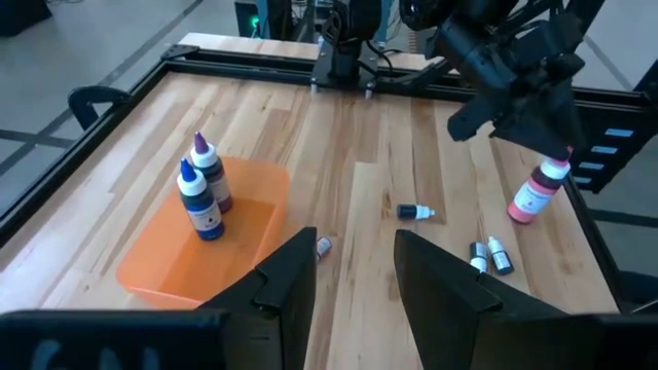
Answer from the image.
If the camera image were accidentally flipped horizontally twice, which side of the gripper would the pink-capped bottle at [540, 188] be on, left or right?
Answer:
right
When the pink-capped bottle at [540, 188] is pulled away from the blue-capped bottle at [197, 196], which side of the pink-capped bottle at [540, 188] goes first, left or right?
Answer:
right
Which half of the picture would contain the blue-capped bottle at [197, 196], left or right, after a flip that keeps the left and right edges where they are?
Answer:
left
